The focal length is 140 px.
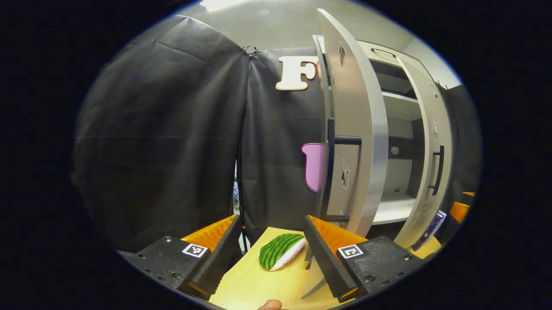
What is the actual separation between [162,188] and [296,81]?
82.6cm

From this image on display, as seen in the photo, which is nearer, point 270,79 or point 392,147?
point 392,147

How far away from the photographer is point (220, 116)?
55.3 centimetres

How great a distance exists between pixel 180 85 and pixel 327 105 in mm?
486

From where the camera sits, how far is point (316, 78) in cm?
61.8

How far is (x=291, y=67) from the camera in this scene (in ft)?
2.105

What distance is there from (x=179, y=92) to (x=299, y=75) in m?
0.613

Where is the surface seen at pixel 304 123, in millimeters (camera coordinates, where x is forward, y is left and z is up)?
(698, -151, 206)

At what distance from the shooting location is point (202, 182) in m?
0.485

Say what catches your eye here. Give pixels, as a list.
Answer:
- wooden table (254, 284)

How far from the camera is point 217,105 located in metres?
0.522

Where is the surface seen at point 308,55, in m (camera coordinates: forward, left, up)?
(0.607, -0.200, 0.716)

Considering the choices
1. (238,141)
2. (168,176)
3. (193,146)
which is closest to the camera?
(168,176)

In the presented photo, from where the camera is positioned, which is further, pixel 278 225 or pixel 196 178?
pixel 278 225

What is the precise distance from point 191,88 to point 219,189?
0.506 m

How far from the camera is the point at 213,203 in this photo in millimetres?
546

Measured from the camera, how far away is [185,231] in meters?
0.383

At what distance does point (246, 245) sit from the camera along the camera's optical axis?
844 millimetres
